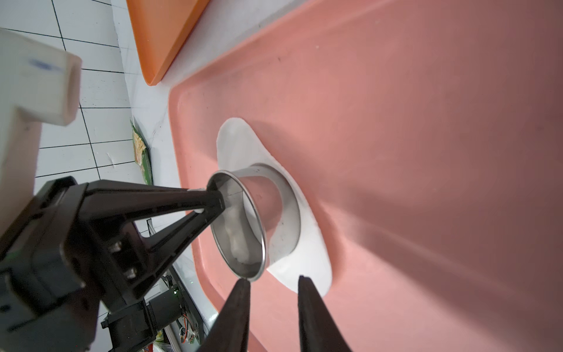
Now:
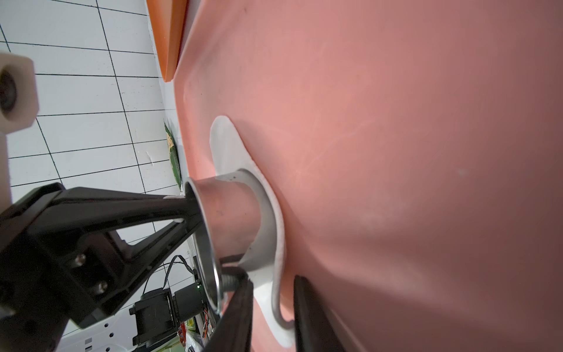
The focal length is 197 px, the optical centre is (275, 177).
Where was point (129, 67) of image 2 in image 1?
[89, 59]
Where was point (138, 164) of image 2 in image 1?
[97, 166]
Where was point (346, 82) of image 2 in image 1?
[367, 134]
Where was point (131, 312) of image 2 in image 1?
[104, 326]
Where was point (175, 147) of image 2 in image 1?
[147, 149]
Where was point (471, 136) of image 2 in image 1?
[438, 174]
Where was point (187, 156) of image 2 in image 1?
[178, 162]
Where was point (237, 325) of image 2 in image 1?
on the gripper
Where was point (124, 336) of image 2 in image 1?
out of view
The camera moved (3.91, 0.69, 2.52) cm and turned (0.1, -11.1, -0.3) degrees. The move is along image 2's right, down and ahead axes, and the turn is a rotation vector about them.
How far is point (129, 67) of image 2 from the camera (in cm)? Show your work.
In image 1: (89, 59)
Lens distortion: small, but non-square pixels can throw off triangulation
Depth ≈ 52.0 cm
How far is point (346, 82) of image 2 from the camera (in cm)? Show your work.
In image 1: (367, 134)
Lens distortion: small, but non-square pixels can throw off triangulation
Depth ≈ 5.6 cm
